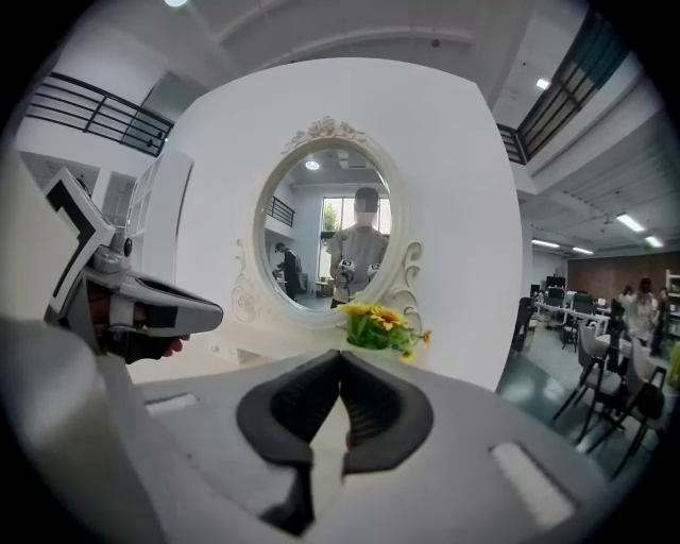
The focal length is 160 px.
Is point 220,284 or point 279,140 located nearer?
point 279,140

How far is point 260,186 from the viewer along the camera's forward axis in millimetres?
507

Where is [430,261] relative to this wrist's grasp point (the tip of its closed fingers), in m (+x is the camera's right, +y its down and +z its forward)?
(0.247, -0.082, 0.287)

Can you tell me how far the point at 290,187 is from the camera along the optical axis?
20.84 inches

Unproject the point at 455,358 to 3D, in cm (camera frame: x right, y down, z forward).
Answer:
(33.9, 25.5, 38.2)

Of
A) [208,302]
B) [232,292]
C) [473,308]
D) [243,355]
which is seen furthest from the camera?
[232,292]

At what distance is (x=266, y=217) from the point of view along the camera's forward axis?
0.548 meters

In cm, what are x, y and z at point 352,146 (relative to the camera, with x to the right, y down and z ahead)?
(3.7, -41.0, 43.7)

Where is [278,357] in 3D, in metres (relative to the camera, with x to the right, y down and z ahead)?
(-0.160, 0.219, 0.370)

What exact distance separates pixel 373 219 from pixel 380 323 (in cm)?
30.0

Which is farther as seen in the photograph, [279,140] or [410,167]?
[279,140]

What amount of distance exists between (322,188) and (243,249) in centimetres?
35.2

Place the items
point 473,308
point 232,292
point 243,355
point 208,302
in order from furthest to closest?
point 232,292, point 243,355, point 473,308, point 208,302

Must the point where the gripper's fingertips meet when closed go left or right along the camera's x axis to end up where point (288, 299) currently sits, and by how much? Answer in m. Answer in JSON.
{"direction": "left", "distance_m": 0.172}

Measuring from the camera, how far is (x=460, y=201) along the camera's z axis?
37.6 centimetres

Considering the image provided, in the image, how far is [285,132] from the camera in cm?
48.0

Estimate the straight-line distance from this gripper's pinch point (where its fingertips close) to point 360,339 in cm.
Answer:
22.3

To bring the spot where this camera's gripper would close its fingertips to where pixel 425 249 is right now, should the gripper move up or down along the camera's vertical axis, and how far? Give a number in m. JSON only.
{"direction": "up", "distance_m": 0.116}

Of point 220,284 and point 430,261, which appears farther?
point 220,284

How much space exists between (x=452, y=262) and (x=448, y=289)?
73 millimetres

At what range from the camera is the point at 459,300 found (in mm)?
381

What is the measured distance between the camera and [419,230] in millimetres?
397

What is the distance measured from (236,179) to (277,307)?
0.558 metres

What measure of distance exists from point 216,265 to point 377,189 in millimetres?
685

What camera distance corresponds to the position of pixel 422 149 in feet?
1.271

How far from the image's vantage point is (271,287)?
51.8cm

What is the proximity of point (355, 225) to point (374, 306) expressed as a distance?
0.868ft
